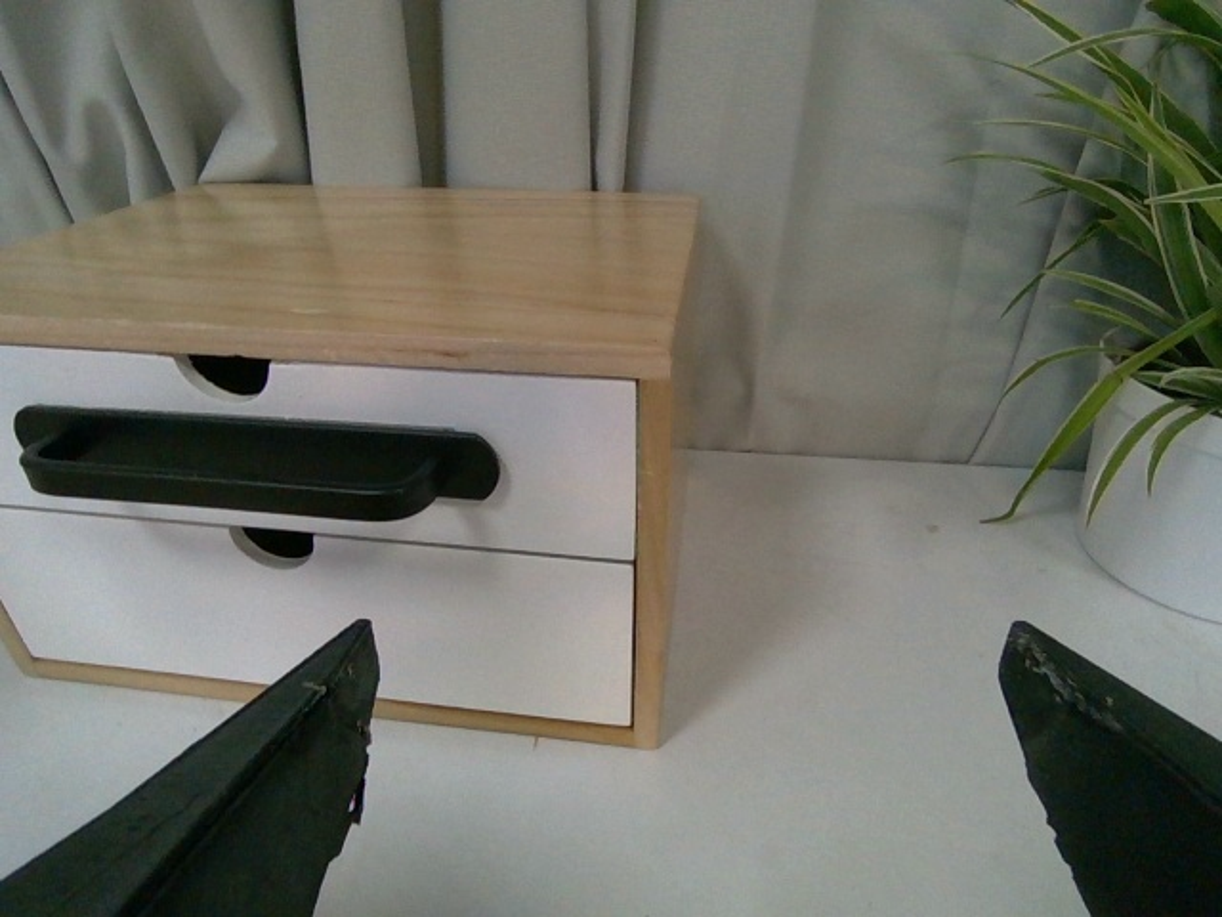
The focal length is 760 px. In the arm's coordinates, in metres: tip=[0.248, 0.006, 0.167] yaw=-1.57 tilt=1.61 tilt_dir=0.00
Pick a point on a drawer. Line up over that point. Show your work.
Drawer: pixel (554, 461)
Spot straight below the gripper: below the image
Error right in the image ≈ -0.030 m
Error up in the image ≈ 0.173 m
Image right, in the arm's axes = (cos(yaw), sin(yaw)) = (cos(-1.57), sin(-1.57)) = (0.001, -1.000)
Image up, in the arm's axes = (-sin(yaw), cos(yaw)) = (1.000, 0.001)
Move = error right × image right + error up × image up = -0.030 × (0.001, -1.000) + 0.173 × (1.000, 0.001) = (0.173, 0.030) m
Goal = tip + move = (0.248, 0.006) + (0.173, 0.030) = (0.421, 0.036) m
Length of the move = √(0.173² + 0.030²) = 0.176 m
Already lined up (within 0.02 m)? 0.176 ≥ 0.02, so no
